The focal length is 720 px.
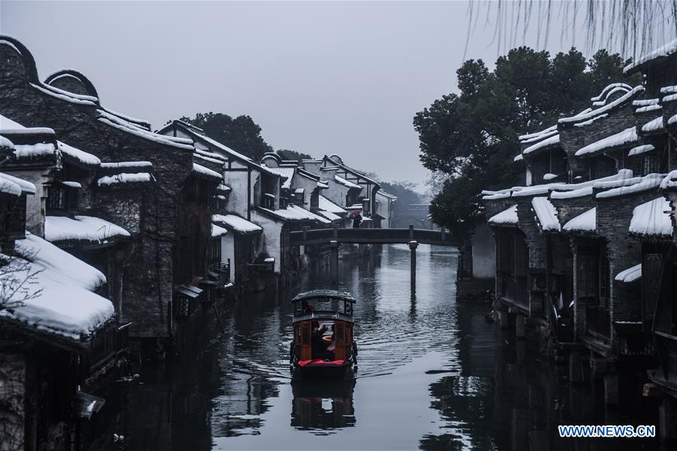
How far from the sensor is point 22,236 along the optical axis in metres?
14.2

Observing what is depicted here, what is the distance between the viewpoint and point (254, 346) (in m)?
31.5

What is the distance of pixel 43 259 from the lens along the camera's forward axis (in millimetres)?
14266

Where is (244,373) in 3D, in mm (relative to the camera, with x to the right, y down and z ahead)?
(-3430, 5414, 26219)

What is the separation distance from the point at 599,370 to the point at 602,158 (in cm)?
1137

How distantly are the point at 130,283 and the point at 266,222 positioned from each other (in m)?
25.3

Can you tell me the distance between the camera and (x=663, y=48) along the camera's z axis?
608 cm

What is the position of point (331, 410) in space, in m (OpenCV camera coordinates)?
(-0.21, 5.52, 21.33)

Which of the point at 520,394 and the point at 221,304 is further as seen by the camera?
the point at 221,304

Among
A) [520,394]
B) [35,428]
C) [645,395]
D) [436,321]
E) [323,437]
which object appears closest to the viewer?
[35,428]

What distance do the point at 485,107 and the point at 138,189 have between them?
26.2 meters

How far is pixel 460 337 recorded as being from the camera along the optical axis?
34031 mm

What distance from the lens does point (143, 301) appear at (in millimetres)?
25672

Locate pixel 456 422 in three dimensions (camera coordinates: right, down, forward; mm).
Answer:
(3258, 5465, 19812)

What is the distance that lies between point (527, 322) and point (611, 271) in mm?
11059

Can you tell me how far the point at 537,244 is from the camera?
2723 cm

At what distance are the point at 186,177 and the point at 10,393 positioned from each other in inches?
636

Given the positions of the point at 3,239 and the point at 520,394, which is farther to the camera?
the point at 520,394

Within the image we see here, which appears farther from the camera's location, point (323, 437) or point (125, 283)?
point (125, 283)

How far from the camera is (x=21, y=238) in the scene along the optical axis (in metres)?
14.2

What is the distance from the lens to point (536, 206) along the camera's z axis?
2608 cm

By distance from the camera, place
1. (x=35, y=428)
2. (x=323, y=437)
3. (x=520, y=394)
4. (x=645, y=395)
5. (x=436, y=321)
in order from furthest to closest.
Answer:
1. (x=436, y=321)
2. (x=520, y=394)
3. (x=323, y=437)
4. (x=645, y=395)
5. (x=35, y=428)

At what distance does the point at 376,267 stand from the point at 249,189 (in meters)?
29.6
